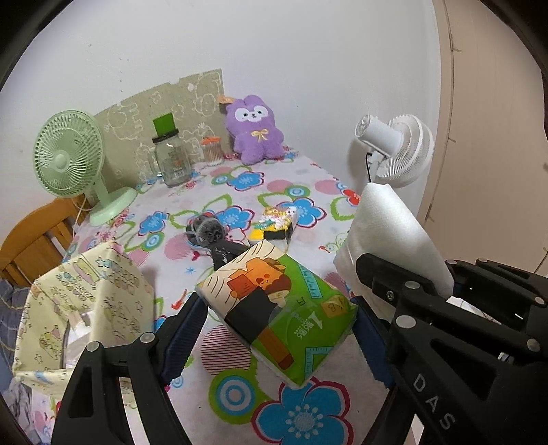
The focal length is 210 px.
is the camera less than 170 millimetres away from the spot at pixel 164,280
no
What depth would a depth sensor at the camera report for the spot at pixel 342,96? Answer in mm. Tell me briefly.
In this image, the depth of the spot at pixel 342,96 is roughly 610 millimetres.
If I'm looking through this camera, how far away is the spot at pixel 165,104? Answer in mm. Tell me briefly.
From the lens, the spot at pixel 165,104 is about 457 millimetres away.
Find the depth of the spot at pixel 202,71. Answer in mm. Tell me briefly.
The range from the camera to the spot at pixel 202,71 is 435 millimetres.
